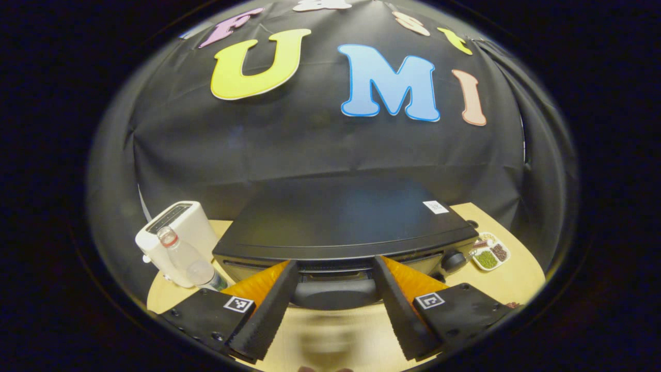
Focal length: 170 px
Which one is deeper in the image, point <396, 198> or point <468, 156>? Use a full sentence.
Out of point <468, 156> and point <396, 198>, the one further from the camera is point <468, 156>.

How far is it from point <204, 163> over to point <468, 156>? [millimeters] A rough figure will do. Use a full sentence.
Measured in 3D, the distance from point <204, 163> to point <468, 156> is 969 millimetres.

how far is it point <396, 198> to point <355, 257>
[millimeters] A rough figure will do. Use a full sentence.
The straight-line distance between point <396, 198> and point <355, 257> is 151 millimetres.

